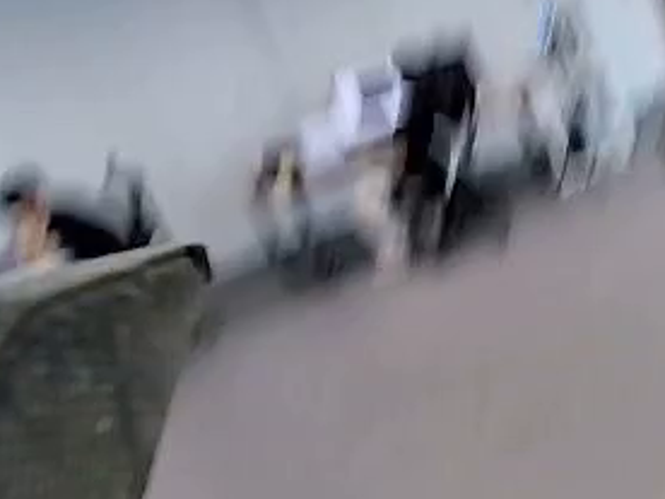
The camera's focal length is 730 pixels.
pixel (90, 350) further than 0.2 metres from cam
No.

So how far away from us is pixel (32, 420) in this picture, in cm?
It's about 6.7 centimetres away.

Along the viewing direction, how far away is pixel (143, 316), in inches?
Pixel (143, 316) sits about 3.5 inches away.

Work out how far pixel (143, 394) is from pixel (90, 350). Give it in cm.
Around 1.2 centimetres.

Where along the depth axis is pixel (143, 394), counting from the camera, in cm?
Close to 8.7 centimetres.

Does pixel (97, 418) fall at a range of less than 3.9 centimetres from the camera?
No.

